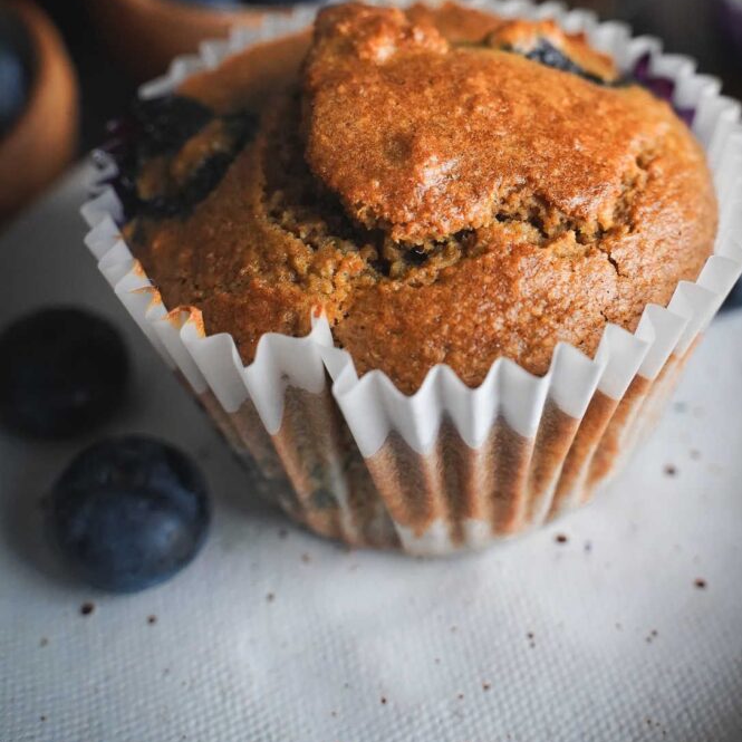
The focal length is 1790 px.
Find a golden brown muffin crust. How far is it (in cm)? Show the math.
Position in the image: (434, 195)
Edge pixels: (128, 225), (710, 195)
Apparent size = √((710 - 128)² + (225 - 195)²) = 583 px
Physical size ≈ 6.4 cm
Distance from the camera = focal length × physical size / apparent size = 1790 × 6.4 / 583 = 19.7 cm
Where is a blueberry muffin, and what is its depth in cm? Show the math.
Position in the image: (418, 260)
Edge pixels: (86, 214), (721, 296)
Apparent size = √((721 - 86)² + (296 - 214)²) = 640 px
Physical size ≈ 7.1 cm
Distance from the camera = focal length × physical size / apparent size = 1790 × 7.1 / 640 = 19.9 cm
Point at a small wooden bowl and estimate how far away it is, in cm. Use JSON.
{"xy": [185, 22], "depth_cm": 25.8}
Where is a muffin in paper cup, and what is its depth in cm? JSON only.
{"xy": [451, 424], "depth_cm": 19.2}
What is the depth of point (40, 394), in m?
0.22
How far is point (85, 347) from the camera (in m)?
0.22
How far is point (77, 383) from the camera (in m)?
0.22
